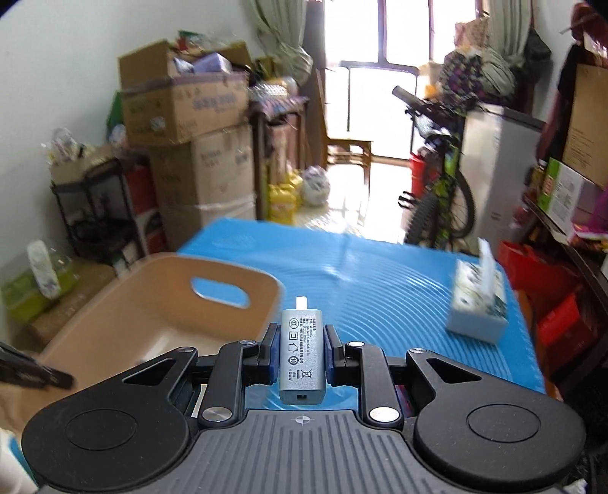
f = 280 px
[request] What depth would a depth sensor at the camera report for the blue mat at (379, 273)?
[A] 50.3 centimeters
[B] 86.4 centimeters
[reply] A
[request] Is the tissue box at (479, 304) at a shallower depth than the white charger at (303, 351)?
[A] Yes
[B] No
[reply] B
[request] Which is farther out, pixel (504, 358) or pixel (415, 244)?
[A] pixel (504, 358)
[B] pixel (415, 244)
[reply] B
[request] which is deeper pixel (490, 60) or pixel (73, 243)
[A] pixel (490, 60)
[B] pixel (73, 243)
[reply] A
[request] What is the depth separation between pixel (215, 62) and pixel (179, 244), the farther of the two?
[A] 32.1 centimeters
[B] 21.7 centimeters
[reply] A
